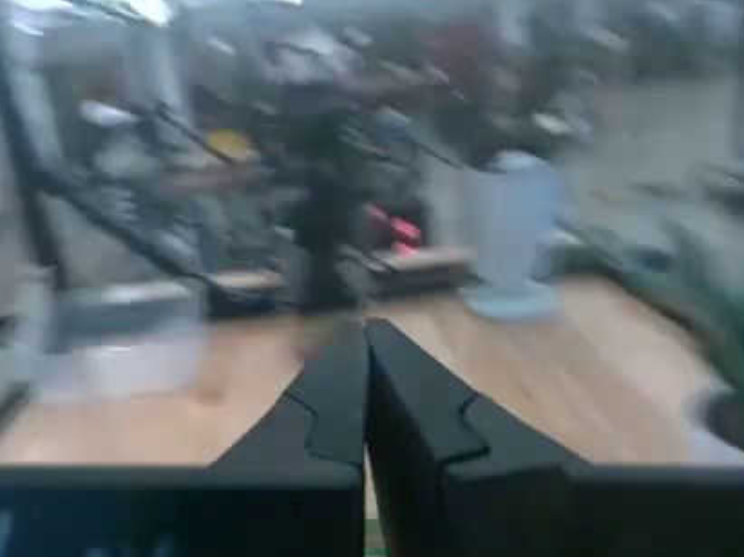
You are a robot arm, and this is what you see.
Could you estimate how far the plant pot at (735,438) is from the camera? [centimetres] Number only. 33.7
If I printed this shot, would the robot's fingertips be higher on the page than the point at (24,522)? yes
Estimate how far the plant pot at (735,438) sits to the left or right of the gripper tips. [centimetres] right by 24.2
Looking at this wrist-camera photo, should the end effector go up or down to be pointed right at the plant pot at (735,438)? down
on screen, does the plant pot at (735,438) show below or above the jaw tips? below
